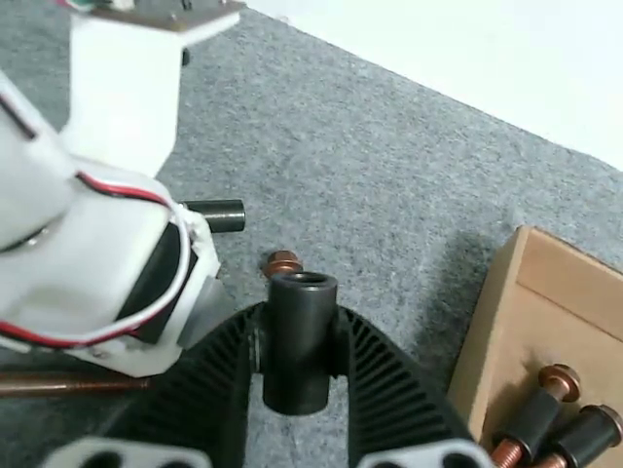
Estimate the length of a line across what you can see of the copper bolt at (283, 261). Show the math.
Physical size ≈ 1.9 cm
Edges: (263, 267), (298, 258)
Size in the image = √((298 - 263)² + (267 - 258)²) = 36 px
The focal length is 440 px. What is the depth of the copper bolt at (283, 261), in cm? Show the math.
Distance = focal length · physical size / size in the image = 440 · 1.9 / 36 = 23.2 cm
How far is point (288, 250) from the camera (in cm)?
24.9
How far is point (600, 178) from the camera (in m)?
0.401
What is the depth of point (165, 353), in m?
0.137
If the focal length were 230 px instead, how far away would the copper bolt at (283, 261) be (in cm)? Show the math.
Distance = focal length · physical size / size in the image = 230 · 1.9 / 36 = 12.1 cm
